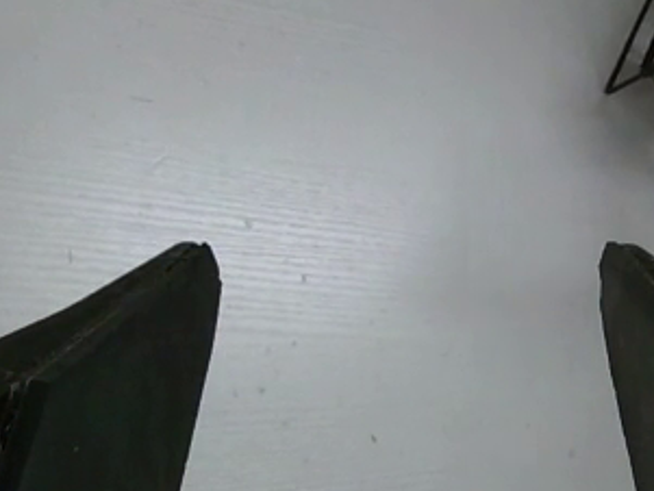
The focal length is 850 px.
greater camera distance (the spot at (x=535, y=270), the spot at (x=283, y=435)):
The spot at (x=535, y=270).
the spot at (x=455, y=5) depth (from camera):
54 cm.
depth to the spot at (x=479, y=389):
48 cm.
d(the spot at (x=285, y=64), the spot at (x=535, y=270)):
20 cm.
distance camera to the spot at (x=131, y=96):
43 cm.
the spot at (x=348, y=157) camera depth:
48 cm.
